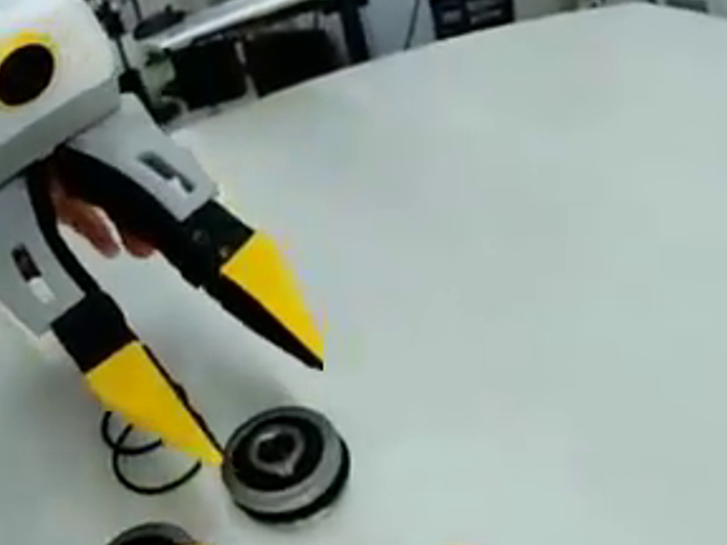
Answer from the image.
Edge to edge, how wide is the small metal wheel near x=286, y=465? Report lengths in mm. 40 mm.
